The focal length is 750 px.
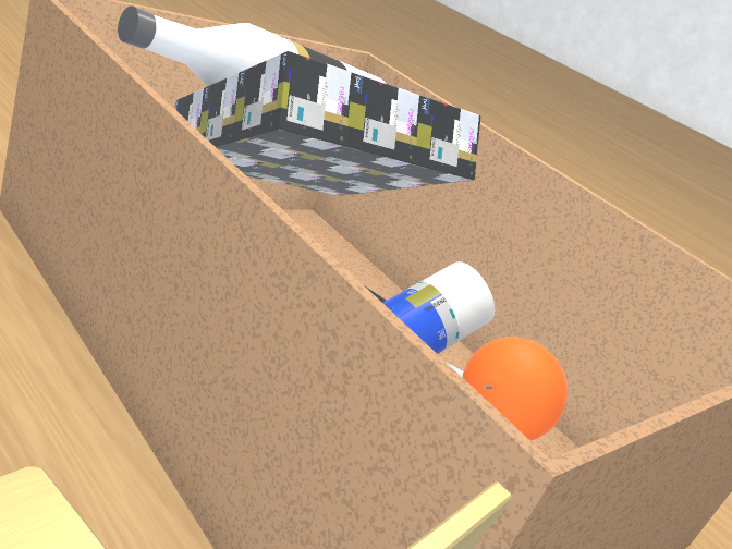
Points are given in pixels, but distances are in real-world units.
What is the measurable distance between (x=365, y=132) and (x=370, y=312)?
252 millimetres

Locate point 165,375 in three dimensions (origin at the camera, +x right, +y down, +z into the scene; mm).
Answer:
(-138, 69, 511)

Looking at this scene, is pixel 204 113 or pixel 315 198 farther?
pixel 315 198

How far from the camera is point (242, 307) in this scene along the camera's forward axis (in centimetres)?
43.9

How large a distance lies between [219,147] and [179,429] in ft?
0.793

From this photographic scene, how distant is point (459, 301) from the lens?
2.003 feet

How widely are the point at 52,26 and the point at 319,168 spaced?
24.8cm

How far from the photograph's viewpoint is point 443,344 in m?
0.611

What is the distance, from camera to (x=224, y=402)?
45.9 centimetres

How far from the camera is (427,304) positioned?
0.603 m

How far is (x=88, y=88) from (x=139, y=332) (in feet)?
0.639

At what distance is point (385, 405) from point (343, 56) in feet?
2.035

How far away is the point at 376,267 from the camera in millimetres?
916

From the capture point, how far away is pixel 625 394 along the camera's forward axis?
689mm

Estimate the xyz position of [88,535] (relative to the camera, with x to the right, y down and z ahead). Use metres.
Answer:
(-0.163, 0.154, 0.440)

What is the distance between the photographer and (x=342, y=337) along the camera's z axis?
376 mm

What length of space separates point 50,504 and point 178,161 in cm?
22.4

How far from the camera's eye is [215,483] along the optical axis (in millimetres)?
472

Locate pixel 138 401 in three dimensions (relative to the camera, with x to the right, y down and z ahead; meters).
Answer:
(-0.165, 0.092, 0.542)
